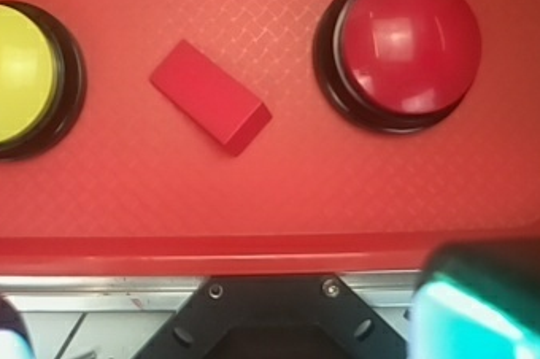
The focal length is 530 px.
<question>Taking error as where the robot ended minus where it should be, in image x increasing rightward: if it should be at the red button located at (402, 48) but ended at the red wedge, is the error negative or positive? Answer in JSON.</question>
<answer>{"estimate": "negative"}</answer>
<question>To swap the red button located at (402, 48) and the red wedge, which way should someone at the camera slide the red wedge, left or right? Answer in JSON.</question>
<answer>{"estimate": "right"}</answer>
